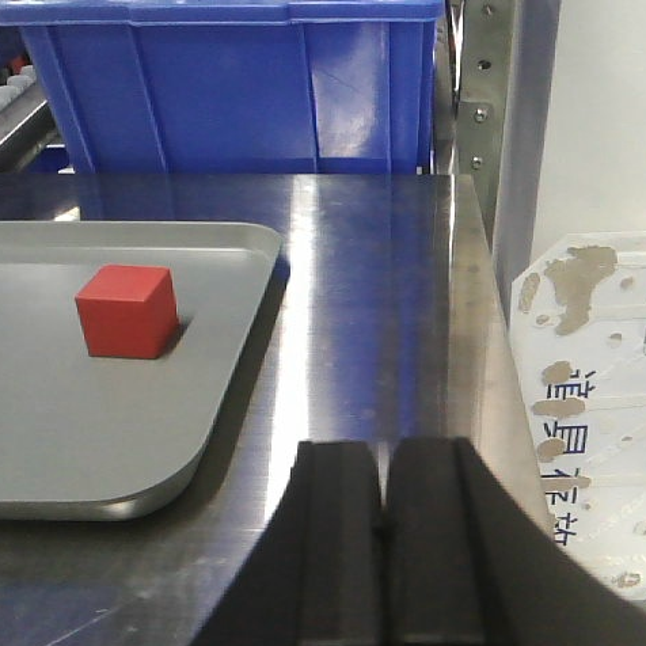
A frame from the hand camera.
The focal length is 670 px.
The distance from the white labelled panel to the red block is 0.77 m.
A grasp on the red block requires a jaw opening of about 0.05 m.
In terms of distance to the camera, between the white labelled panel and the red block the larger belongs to the white labelled panel.
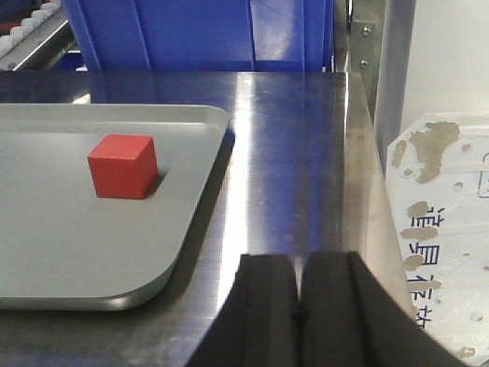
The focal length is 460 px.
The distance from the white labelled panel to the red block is 0.77 m.
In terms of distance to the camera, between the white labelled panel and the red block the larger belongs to the white labelled panel.
